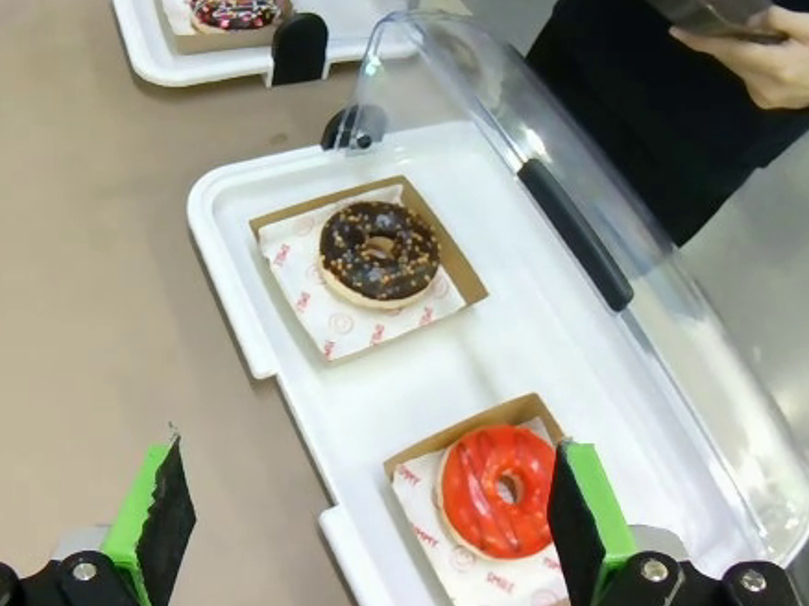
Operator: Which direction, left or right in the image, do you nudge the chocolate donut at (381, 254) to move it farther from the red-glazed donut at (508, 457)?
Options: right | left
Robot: left
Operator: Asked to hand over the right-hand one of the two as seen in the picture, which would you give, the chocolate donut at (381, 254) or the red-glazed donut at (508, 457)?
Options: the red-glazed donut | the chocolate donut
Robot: the red-glazed donut
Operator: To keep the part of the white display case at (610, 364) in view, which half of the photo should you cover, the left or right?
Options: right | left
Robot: left
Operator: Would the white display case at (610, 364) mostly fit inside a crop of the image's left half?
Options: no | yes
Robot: no
